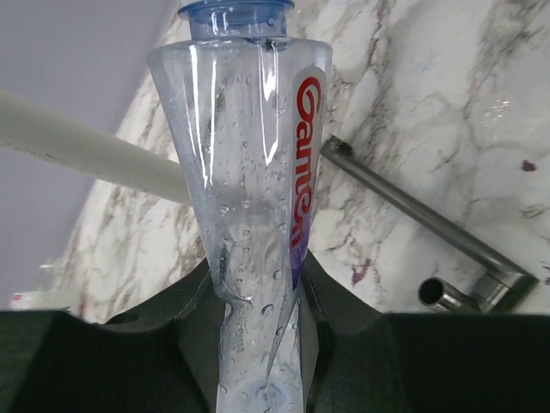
Check: the spot at <221, 48> nearer than 20 cm to camera? Yes or no?
Yes
Check: the spot at <141, 348> nearer than 3 cm to camera? Yes or no?
No
Check: the spot at <2, 194> nearer than 78 cm to camera? Yes or no?
Yes
Check: the spot at <218, 251> nearer than 20 cm to camera? Yes or no?
Yes
Check: the spot at <414, 83> nearer than 70 cm to camera? Yes or no?
Yes
Check: the spot at <534, 261> nearer than 14 cm to camera? Yes or no?
No
distance from camera to the spot at <61, 165>? Use a full sentence.
Seen from the camera, the spot at <61, 165> lies at a depth of 16.4 cm.
